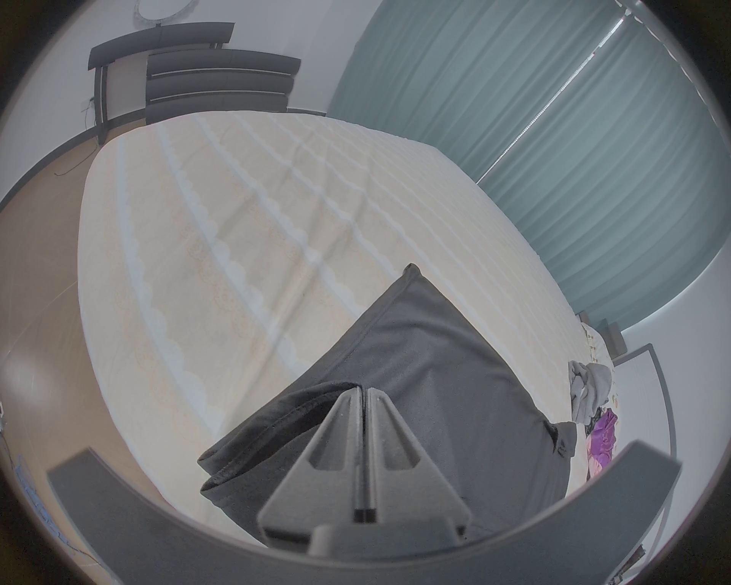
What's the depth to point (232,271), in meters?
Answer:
approx. 0.153 meters
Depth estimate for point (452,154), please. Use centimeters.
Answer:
approx. 117.6 centimeters
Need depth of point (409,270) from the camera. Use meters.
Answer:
approx. 0.242 meters
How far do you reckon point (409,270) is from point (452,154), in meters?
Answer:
approx. 1.469 meters
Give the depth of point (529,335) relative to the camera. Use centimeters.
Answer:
approx. 34.7 centimeters
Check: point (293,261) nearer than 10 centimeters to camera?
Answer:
no
